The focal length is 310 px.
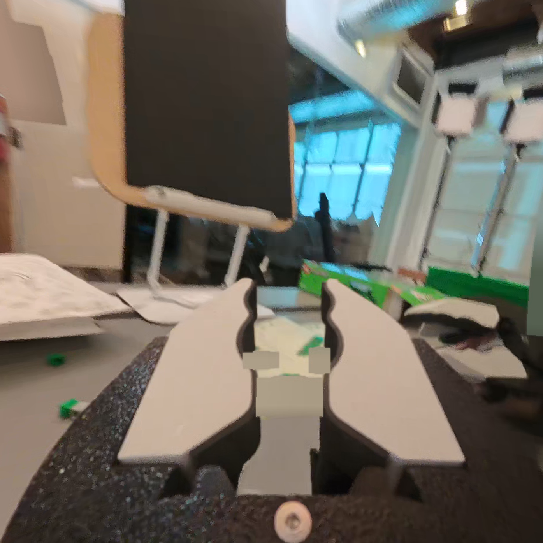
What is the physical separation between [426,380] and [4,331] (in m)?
0.321

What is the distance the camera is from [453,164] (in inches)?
173.11

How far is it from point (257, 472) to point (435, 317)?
0.204 meters

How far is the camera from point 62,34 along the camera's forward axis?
10.180 ft

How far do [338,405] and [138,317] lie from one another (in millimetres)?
419

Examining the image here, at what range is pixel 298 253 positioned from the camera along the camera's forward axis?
4145 millimetres

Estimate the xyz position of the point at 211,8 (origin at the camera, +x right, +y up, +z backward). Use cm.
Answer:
(-8.7, 39.2, -52.9)

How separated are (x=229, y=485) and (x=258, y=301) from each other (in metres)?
0.595

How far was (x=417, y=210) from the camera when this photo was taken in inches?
180.32

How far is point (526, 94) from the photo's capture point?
1928mm

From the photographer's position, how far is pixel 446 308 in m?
0.281

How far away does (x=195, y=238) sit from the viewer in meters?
3.911

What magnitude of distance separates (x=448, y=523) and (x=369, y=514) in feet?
0.041

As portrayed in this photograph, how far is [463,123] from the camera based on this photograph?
1961 millimetres

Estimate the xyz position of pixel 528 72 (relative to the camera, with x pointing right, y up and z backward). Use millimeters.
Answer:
(2528, 1916, -3167)

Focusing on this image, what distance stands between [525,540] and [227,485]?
0.051 m

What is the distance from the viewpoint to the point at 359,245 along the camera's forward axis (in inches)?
182.44

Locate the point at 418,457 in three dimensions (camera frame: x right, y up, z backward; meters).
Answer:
(0.030, -0.038, -0.058)
